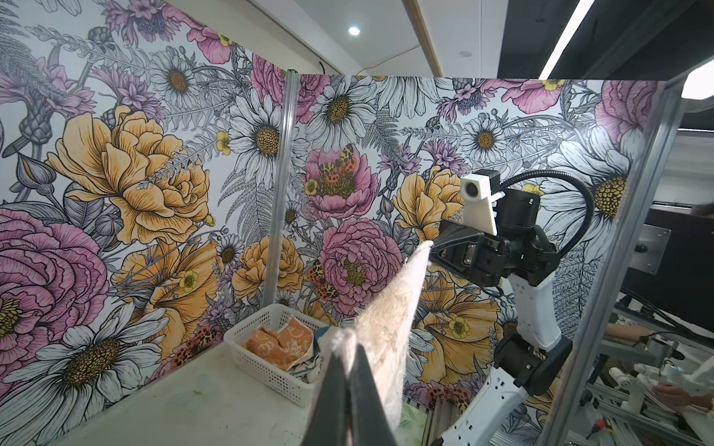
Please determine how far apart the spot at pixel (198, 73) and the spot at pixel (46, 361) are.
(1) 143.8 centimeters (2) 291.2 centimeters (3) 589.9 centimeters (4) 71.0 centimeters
4
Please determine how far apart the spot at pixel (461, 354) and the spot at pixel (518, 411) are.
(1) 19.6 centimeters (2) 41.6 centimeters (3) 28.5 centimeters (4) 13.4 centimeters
1
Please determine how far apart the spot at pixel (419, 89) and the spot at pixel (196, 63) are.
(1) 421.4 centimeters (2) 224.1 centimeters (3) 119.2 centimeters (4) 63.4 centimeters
4
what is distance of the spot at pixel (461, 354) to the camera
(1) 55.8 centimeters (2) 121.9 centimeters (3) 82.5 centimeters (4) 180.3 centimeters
3
